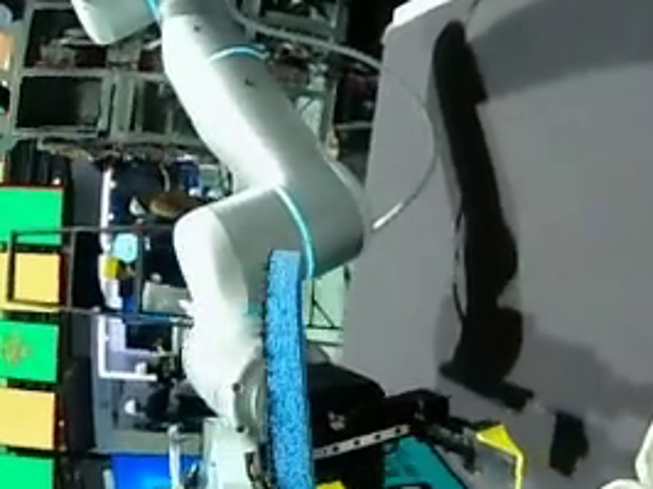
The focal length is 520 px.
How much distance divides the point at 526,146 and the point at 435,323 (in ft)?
0.871

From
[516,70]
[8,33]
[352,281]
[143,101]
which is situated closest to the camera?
[516,70]

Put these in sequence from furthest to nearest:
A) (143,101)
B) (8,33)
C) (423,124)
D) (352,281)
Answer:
(8,33) → (143,101) → (352,281) → (423,124)

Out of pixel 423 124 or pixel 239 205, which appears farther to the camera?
pixel 423 124

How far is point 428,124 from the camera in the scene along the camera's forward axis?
29.30 inches

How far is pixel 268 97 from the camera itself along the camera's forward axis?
447mm

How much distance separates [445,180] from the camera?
2.232ft

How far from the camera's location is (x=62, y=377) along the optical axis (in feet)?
20.722

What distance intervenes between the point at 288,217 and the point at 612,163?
0.278 metres

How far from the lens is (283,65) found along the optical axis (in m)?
2.197

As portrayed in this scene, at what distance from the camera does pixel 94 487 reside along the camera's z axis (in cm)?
640.7

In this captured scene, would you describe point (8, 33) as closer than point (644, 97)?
No

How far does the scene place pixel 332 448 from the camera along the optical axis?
0.295 m

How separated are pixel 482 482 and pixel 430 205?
0.378 metres

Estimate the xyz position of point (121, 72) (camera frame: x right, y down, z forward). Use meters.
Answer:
(-0.862, -0.755, 2.020)

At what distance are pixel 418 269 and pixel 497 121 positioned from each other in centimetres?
24.9

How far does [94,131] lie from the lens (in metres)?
2.051

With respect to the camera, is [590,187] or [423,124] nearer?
[590,187]

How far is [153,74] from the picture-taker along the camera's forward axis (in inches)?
81.50

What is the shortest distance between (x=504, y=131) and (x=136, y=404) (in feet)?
23.143

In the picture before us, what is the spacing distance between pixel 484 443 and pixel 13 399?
7527mm

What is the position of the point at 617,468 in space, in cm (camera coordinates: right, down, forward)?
(23.3, 17.0, 33.8)

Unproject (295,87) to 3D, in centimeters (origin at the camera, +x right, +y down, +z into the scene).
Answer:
(-13.7, -71.3, 227.9)
